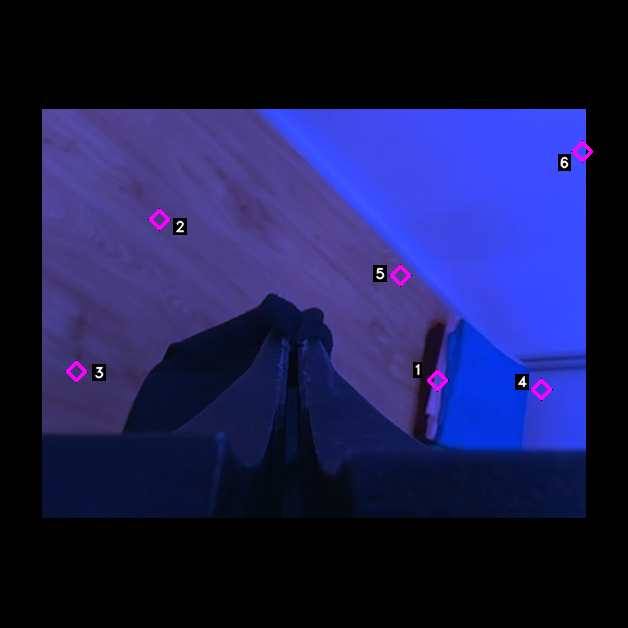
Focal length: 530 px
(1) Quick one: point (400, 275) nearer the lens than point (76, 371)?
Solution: no
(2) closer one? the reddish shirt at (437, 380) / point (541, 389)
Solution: the reddish shirt at (437, 380)
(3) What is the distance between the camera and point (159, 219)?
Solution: 26 in
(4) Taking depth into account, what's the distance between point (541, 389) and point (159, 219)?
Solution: 34 in
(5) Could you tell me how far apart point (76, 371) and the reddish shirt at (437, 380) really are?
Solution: 24 in
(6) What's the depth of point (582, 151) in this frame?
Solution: 28 in
